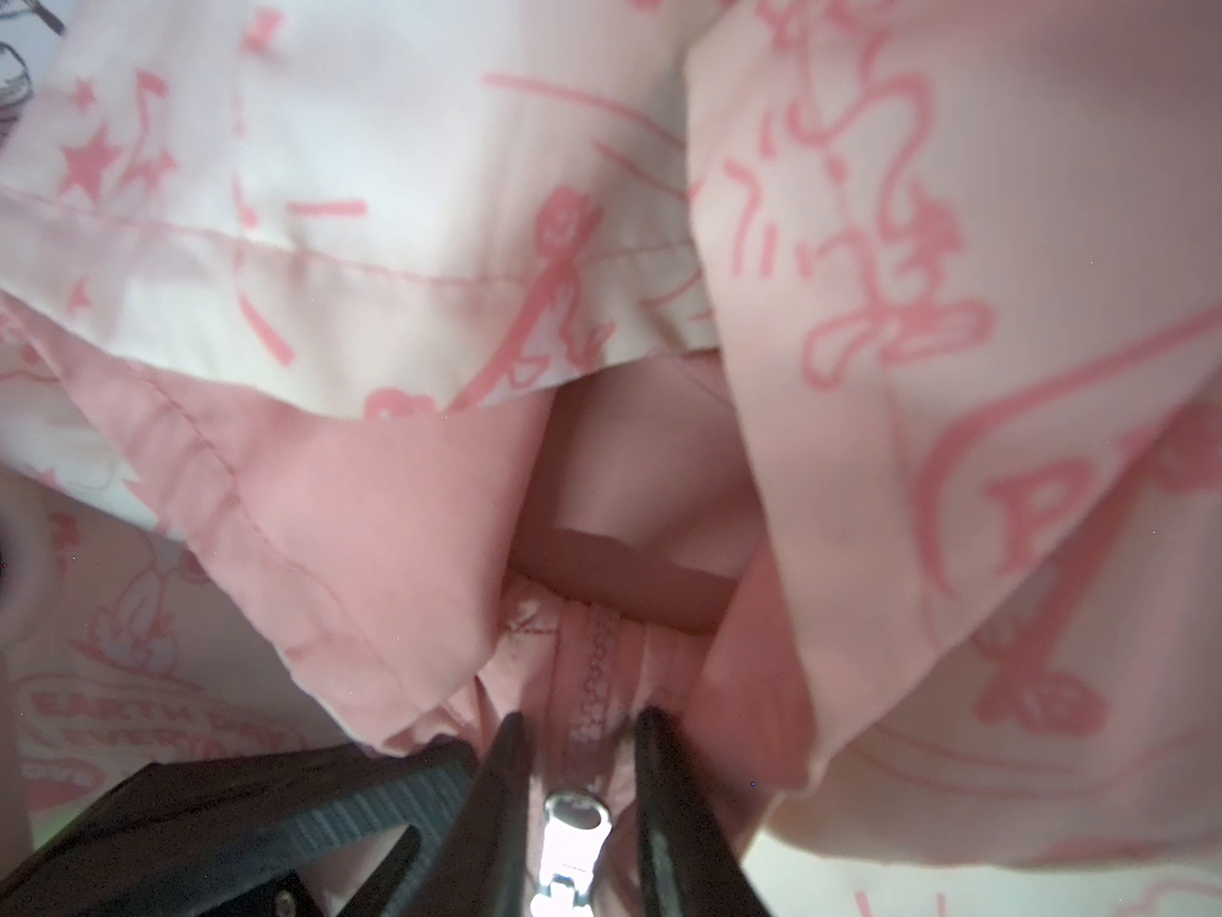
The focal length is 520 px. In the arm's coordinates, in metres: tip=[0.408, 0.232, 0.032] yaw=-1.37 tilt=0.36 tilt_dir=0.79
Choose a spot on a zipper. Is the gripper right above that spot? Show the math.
Zipper: at (579, 819)
Going straight down, the gripper lands at: (583, 744)
Offset right in the image ≈ -0.001 m
Offset up in the image ≈ -0.013 m
Image right, in the arm's axes = (cos(yaw), sin(yaw)) = (cos(-1.37), sin(-1.37)) = (0.199, -0.980)
Image up, in the arm's axes = (-sin(yaw), cos(yaw)) = (0.980, 0.199)
Move = offset right × image right + offset up × image up = -0.001 × (0.199, -0.980) + (-0.013) × (0.980, 0.199) = (-0.013, -0.002) m
New position = tip + move = (0.408, 0.232) + (-0.013, -0.002) = (0.395, 0.230) m
Length of the move = √((-0.013)² + (-0.002)²) = 0.013 m
Lined up (within 0.02 m)? 0.013 < 0.02, so yes
